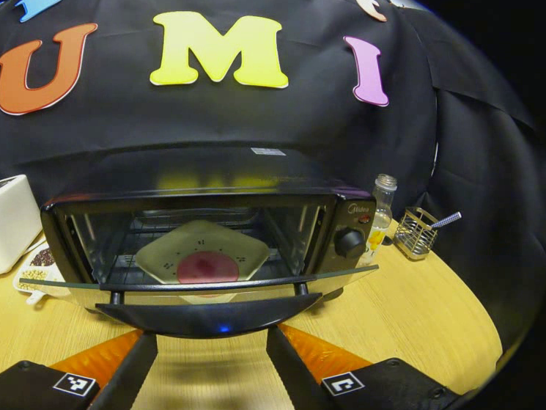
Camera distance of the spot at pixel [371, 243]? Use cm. 35.9 cm
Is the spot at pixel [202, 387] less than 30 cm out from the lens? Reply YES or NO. YES
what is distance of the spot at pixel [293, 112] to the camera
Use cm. 57.1 cm
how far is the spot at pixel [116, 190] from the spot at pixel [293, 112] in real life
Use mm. 519 mm
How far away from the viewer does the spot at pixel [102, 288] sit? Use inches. 3.7 in
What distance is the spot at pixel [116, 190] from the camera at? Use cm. 16.3 cm
